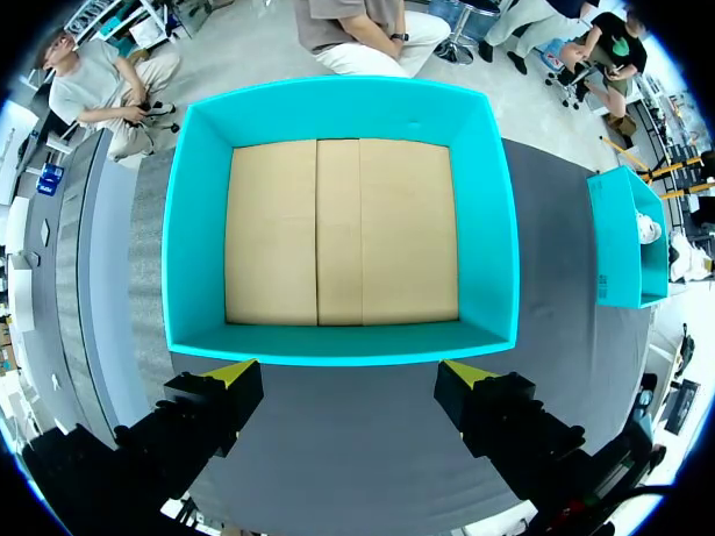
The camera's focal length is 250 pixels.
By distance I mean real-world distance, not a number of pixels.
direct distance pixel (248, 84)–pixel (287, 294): 156.3 centimetres
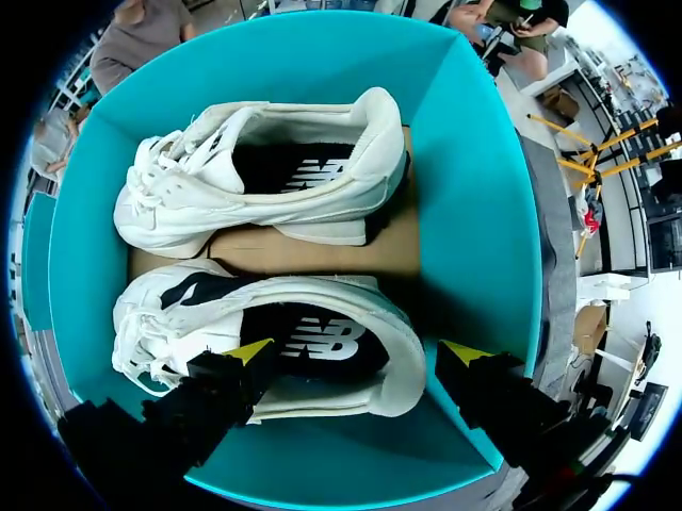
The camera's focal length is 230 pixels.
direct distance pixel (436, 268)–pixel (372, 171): 10.5 centimetres
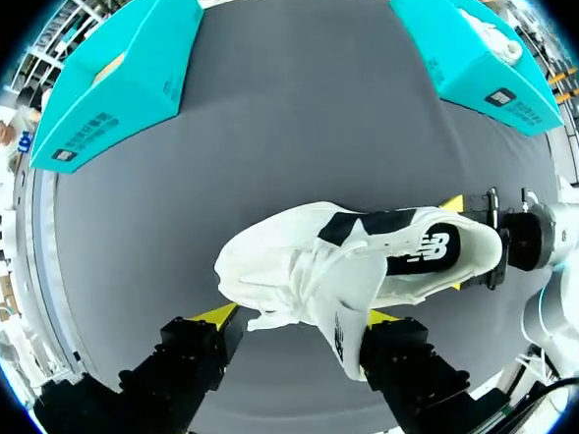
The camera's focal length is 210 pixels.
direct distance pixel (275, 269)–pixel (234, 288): 5.0 centimetres
